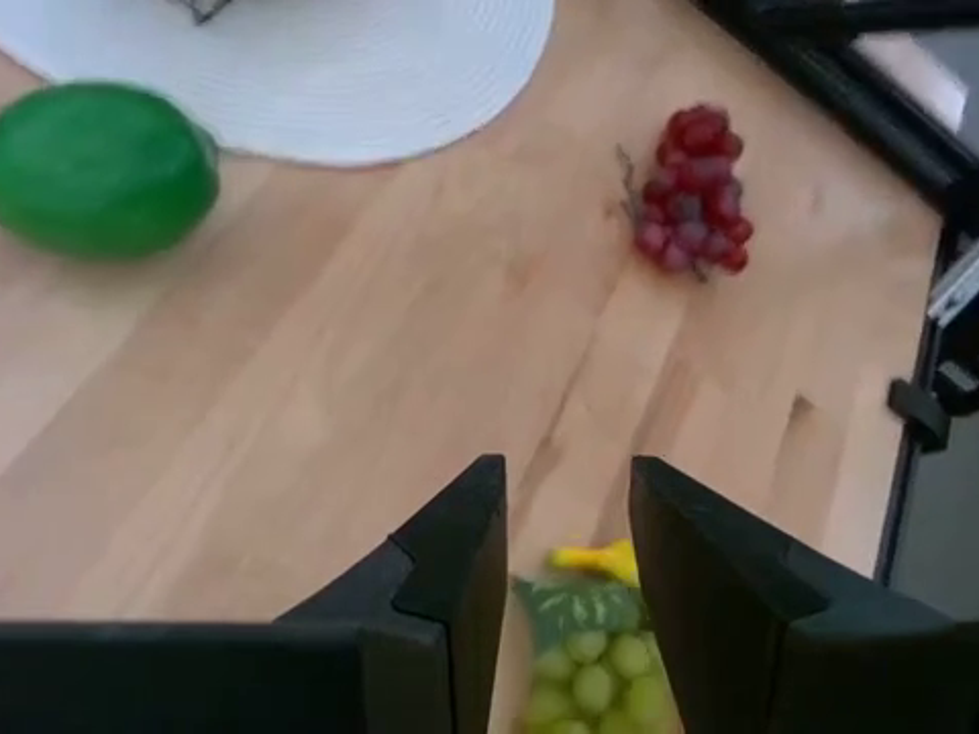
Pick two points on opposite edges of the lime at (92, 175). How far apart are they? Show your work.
Physical size ≈ 6.6 cm
Endpoints: (92, 82), (92, 255)
Size in pixels = 255 - 82 = 173 px
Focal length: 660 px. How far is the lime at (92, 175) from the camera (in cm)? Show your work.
Depth = focal length * physical size / size in pixels = 660 * 6.6 / 173 = 25.2 cm
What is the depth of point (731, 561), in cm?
6.8
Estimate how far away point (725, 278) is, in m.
0.431
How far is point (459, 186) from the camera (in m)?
0.370
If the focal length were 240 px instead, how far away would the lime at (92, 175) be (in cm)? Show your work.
Depth = focal length * physical size / size in pixels = 240 * 6.6 / 173 = 9.2 cm
